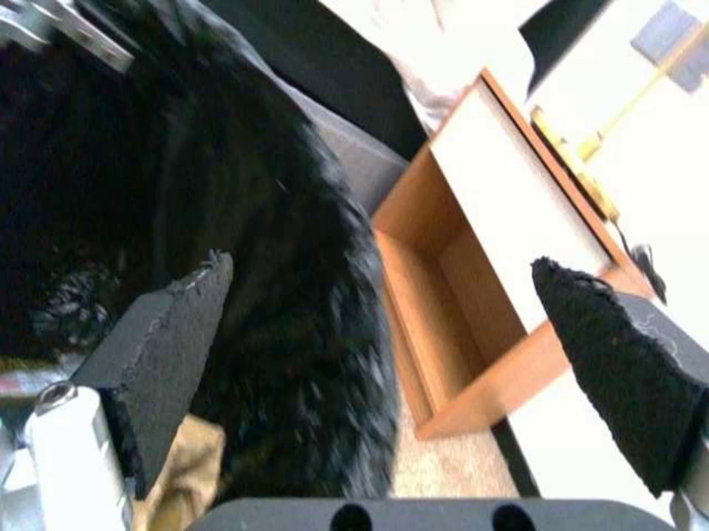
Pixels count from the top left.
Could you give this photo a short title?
Gripper above a black-lined bin

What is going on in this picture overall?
A gripper with two dark, worn fingers is held over a container lined with shiny black plastic, next to a wooden piece of furniture with an open compartment.

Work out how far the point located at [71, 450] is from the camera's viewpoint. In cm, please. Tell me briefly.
5.8 cm or so.

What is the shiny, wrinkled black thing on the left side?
A black plastic bag

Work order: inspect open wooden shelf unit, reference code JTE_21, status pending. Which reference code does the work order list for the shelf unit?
JTE_21

